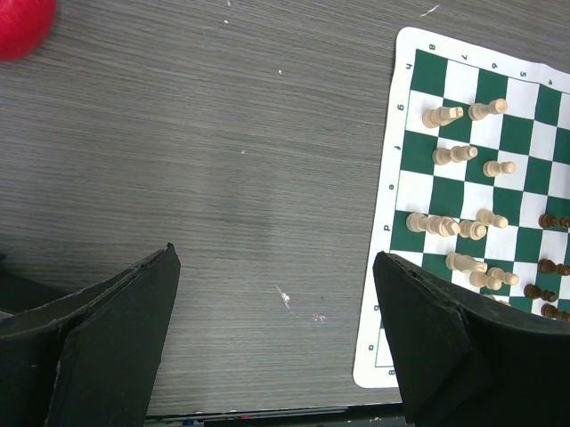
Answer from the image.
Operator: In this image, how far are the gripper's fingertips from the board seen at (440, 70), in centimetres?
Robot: Close to 27.6 cm.
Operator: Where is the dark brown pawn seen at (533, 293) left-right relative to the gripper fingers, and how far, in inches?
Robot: 10.5 in right, approximately.
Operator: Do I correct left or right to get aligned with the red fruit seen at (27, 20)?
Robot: Left, I think.
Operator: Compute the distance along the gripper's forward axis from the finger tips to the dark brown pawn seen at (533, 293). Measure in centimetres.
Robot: 8.8 cm along the approach axis.
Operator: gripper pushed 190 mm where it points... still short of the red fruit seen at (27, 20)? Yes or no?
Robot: No
